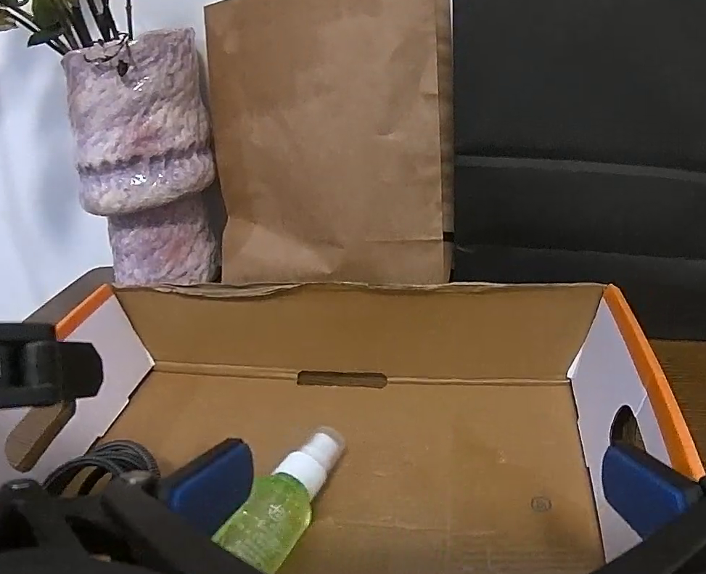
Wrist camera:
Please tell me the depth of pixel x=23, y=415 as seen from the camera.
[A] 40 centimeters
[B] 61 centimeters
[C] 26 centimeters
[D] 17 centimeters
[C]
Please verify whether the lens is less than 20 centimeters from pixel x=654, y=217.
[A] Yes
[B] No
[B]
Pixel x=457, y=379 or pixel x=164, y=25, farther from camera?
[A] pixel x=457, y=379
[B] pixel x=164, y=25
[B]
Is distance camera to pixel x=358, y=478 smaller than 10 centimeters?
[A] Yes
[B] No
[B]
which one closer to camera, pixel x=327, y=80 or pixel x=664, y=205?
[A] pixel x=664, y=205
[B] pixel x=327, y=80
[A]
